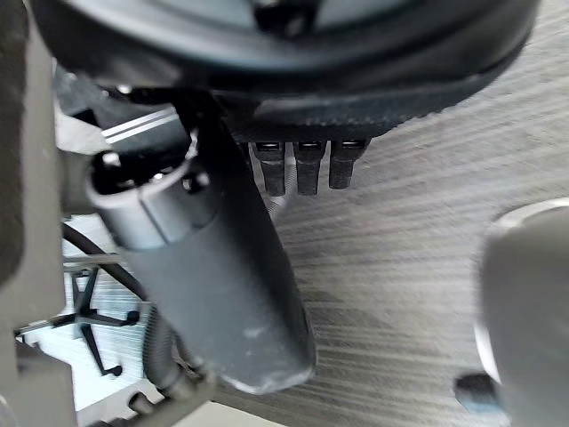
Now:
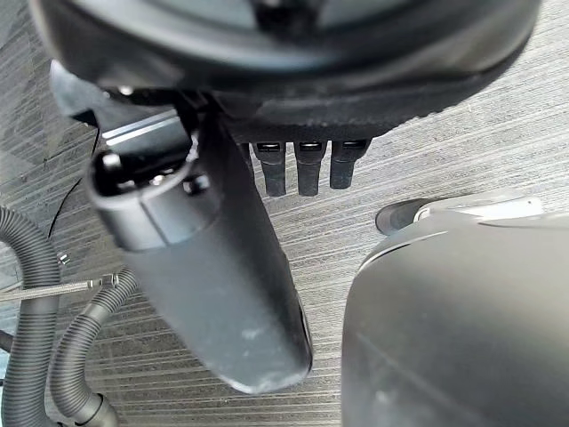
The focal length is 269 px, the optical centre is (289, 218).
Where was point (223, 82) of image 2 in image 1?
on the gripper
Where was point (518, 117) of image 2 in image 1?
out of view
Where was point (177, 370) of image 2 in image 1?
hidden
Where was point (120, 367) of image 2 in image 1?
hidden
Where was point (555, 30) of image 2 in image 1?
out of view
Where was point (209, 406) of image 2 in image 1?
hidden
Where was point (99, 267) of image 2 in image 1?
hidden
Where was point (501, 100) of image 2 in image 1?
out of view
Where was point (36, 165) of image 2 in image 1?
hidden
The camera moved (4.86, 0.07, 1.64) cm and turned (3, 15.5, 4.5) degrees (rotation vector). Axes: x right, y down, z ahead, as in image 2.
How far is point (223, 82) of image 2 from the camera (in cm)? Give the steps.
Match in image 1: it moves with the camera, so can't triangulate
Depth by eye ≈ 4.6 cm
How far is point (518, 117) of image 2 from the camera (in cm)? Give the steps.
Match in image 1: out of view, so can't triangulate
Depth by eye ≈ 49.9 cm
